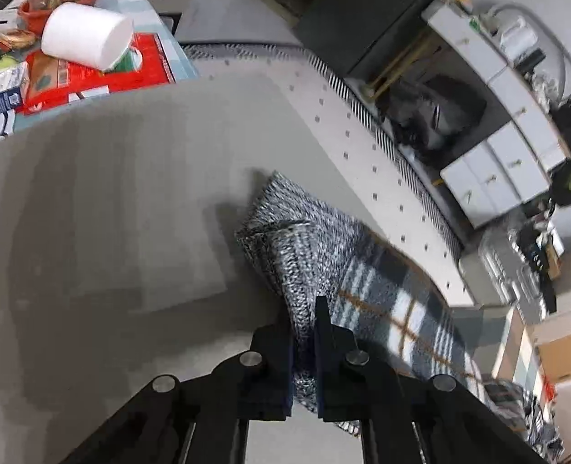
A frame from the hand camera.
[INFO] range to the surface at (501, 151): 0.924 m
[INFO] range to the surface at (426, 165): 1.252 m
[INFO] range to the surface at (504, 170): 0.942 m
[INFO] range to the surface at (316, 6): 1.140 m
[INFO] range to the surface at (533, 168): 0.837 m
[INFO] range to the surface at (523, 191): 0.906 m
